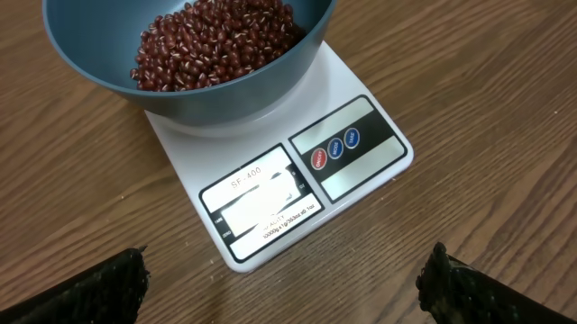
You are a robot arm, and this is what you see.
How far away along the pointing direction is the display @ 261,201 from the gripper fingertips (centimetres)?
9.6 centimetres from the fingertips.
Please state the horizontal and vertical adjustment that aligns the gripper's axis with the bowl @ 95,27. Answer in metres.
The alignment correction needed for the bowl @ 95,27 in the end effector's frame is 0.125 metres left and 0.069 metres up.
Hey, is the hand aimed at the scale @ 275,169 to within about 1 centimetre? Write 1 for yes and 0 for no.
0
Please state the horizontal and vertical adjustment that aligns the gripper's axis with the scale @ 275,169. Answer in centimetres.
Aligning the claw with the scale @ 275,169 in the end effector's frame takes 0.9 centimetres left and 2.2 centimetres down.
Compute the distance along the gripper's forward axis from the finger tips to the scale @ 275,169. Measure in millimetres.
Something like 111 millimetres.
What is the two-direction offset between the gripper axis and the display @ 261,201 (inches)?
Move the gripper 0.7 inches left and 1.5 inches down.
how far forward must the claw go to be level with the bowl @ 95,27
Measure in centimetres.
13.6 centimetres or so.
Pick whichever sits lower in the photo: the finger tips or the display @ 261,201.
In the photo, the finger tips appear lower than the display @ 261,201.
